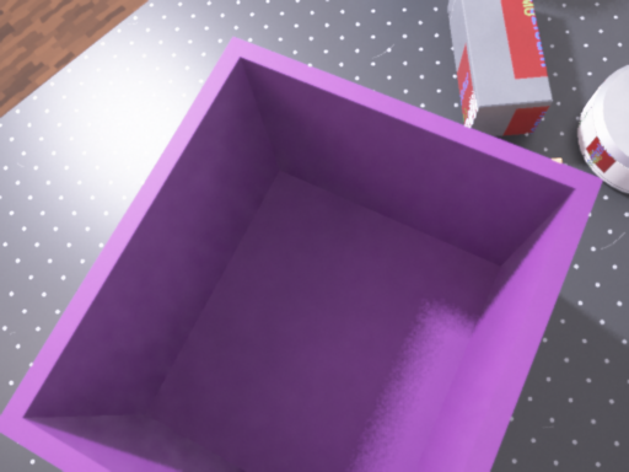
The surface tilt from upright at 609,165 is 0°.
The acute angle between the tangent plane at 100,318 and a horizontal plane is 90°.
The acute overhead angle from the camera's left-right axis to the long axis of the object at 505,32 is 87°.
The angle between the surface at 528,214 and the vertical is 0°.
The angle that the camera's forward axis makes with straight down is 18°.
